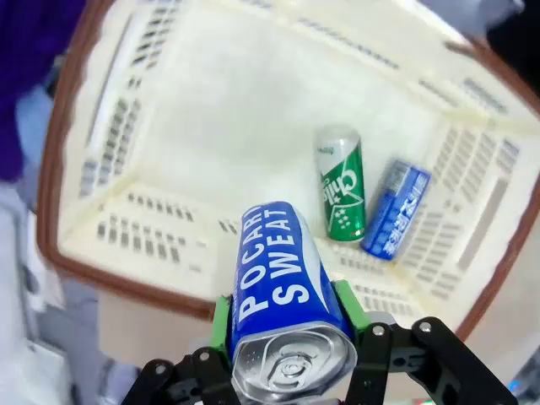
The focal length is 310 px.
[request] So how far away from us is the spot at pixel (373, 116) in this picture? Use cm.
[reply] 37.2 cm, roughly.
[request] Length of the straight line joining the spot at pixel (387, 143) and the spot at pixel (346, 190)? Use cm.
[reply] Straight line: 10.5 cm.
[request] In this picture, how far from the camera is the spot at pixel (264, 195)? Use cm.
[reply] Looks like 38.9 cm.
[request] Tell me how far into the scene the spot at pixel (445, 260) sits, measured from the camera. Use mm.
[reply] Depth: 299 mm.
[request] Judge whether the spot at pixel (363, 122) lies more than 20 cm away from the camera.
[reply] Yes
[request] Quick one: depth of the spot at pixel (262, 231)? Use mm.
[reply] Roughly 176 mm from the viewpoint.
